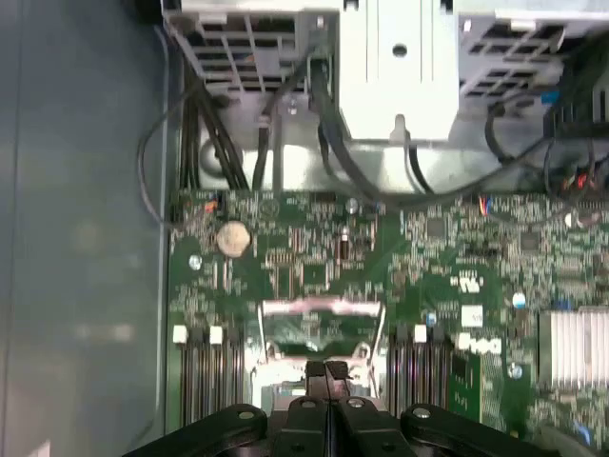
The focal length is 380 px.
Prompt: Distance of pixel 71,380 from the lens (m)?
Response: 0.138 m

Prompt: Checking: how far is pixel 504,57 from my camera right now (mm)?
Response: 189 mm

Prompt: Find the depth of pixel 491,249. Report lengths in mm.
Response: 229 mm

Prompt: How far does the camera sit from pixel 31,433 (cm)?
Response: 11.8 cm

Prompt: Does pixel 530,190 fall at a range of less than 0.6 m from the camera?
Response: yes

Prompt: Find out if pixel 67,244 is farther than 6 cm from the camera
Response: yes

